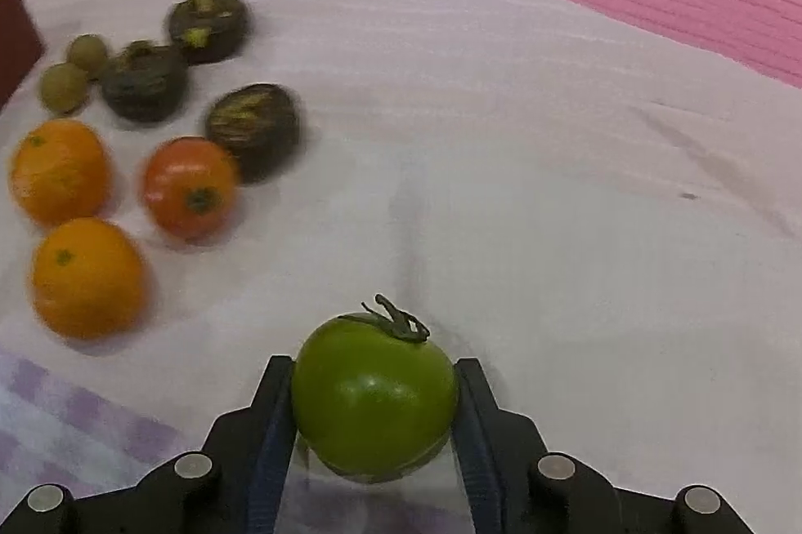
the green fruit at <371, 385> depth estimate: 3.9 inches.
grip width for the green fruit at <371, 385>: 1.4 inches.
